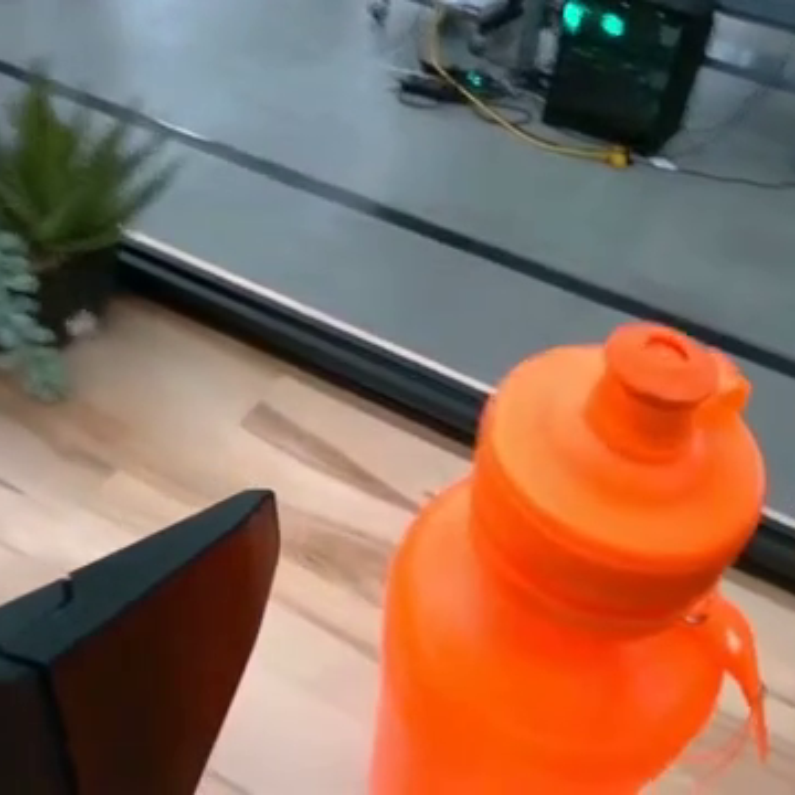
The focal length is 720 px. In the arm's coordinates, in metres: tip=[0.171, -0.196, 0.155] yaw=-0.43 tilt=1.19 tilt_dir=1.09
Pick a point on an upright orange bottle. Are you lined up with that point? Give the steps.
Upright orange bottle: at (575, 566)
Spot straight below the gripper: (543, 523)
Error right in the picture ≈ 0.005 m
Error up in the picture ≈ -0.006 m
Picture right, in the arm's axes = (cos(yaw), sin(yaw)) = (cos(-0.43), sin(-0.43)) = (0.909, -0.417)
Picture up, in the arm's axes = (-sin(yaw), cos(yaw)) = (0.417, 0.909)
Move = error right · picture right + error up · picture up = 0.005 · (0.909, -0.417) + (-0.006) · (0.417, 0.909) = (0.002, -0.008) m
Goal = tip + move = (0.171, -0.196) + (0.002, -0.008) = (0.173, -0.204) m
Length of the move = √(0.002² + (-0.008)²) = 0.008 m
Lined up (within 0.02 m)? 0.008 < 0.02, so yes
